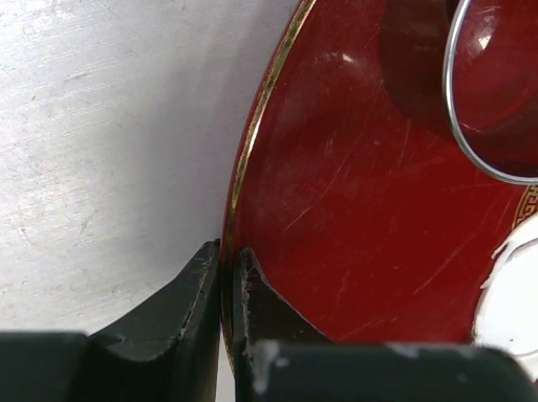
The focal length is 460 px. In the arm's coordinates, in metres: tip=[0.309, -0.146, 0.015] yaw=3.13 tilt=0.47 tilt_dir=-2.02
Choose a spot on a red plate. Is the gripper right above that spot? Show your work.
Red plate: pixel (374, 221)
Spot straight below the gripper: (226, 249)
Offset right in the image ≈ 0.050 m
Offset up in the image ≈ 0.008 m
Image right, in the arm's axes = (cos(yaw), sin(yaw)) = (cos(3.13), sin(3.13)) = (-1.000, 0.012)
Image up, in the arm's axes = (-sin(yaw), cos(yaw)) = (-0.012, -1.000)
Move = offset right · image right + offset up · image up = 0.050 · (-1.000, 0.012) + 0.008 · (-0.012, -1.000) = (-0.050, -0.007) m
New position = tip + move = (0.309, -0.146) + (-0.050, -0.007) = (0.259, -0.153) m
Distance to move = √((-0.050)² + (-0.007)²) = 0.050 m
Lined up (within 0.02 m)? 0.050 ≥ 0.02, so no
